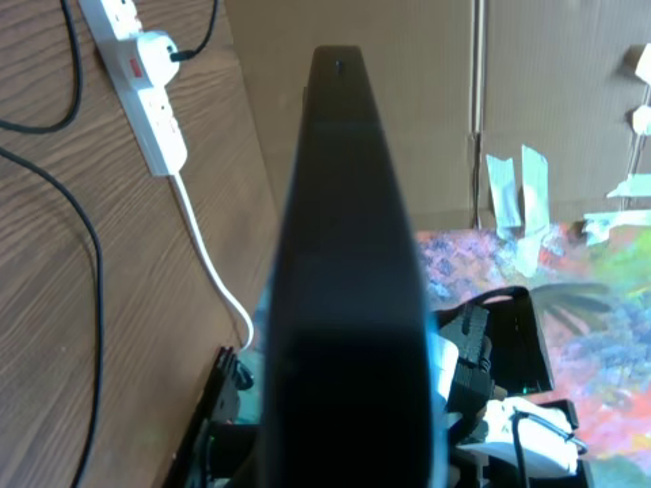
Guess how far the phone @ 349,258 is from the lens.

Roughly 5.2 cm

Compute the depth of the socket @ 143,65 in camera coordinates.

Roughly 43.5 cm

the point at 631,285 vs the point at 370,148, which is further away

The point at 631,285

Give the depth of the point at 594,167 relative to the camera.

Roughly 86.5 cm

Where along the depth axis is the point at 315,132, counting from the camera?

Roughly 8.1 cm

How far is the point at 472,293 from me, looking through this camera?

Roughly 107.3 cm

The point at 636,198 is how far from the camera?

Roughly 89.1 cm

